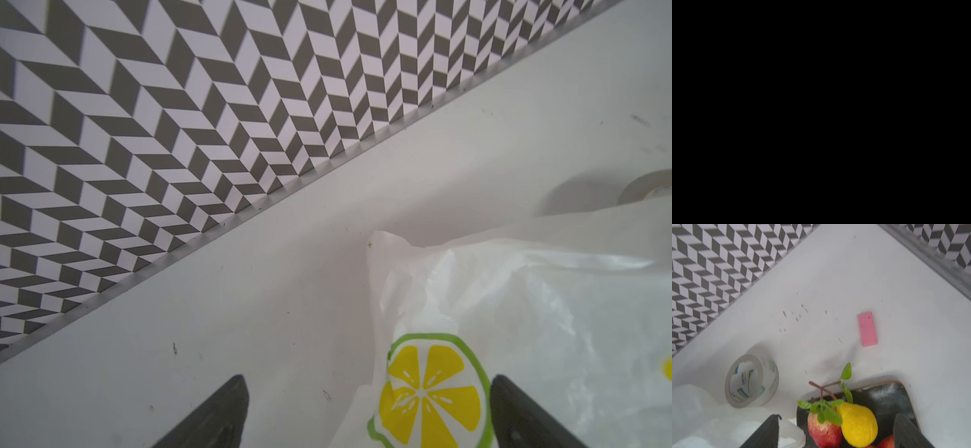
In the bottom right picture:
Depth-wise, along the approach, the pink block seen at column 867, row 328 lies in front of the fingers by 7.9 inches.
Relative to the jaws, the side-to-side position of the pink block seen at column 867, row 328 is 3.4 inches to the right.
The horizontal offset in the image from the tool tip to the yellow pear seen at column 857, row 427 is 1.9 inches to the right.
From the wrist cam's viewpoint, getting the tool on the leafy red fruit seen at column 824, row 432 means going down.
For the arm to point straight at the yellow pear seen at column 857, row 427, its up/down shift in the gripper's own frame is 4.5 inches down.
